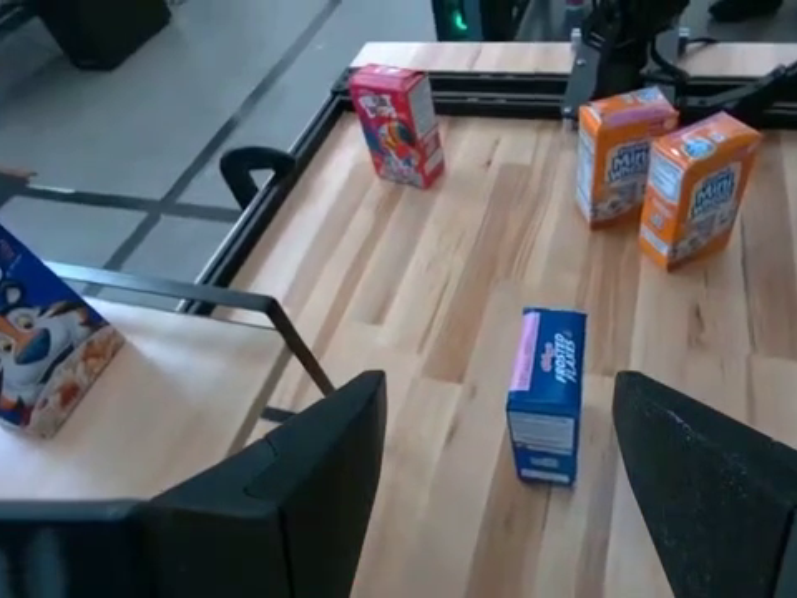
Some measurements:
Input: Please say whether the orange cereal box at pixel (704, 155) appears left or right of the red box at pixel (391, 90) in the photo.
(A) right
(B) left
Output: A
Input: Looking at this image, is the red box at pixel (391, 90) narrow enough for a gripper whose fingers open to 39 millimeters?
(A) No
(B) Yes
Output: A
